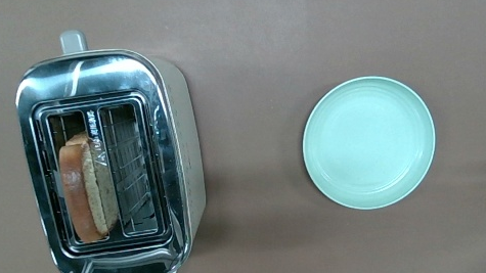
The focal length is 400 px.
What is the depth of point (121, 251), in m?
0.418
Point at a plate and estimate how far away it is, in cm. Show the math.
Location: (370, 131)
Edge pixels: (368, 77), (368, 209)
Apparent size = 209 − 77 = 132 px
Actual size ≈ 19.8 cm
Depth = focal length × actual size ÷ apparent size = 400 × 19.8 ÷ 132 = 60.0 cm
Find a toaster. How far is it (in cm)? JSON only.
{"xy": [127, 98], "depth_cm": 39.5}
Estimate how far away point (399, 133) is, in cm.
60.0
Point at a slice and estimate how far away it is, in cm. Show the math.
Location: (86, 178)
Edge pixels: (75, 135), (99, 238)
Apparent size = √((99 − 75)² + (238 − 135)²) = 106 px
Actual size ≈ 10.6 cm
Depth = focal length × actual size ÷ apparent size = 400 × 10.6 ÷ 106 = 40.0 cm
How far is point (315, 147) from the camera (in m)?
0.593
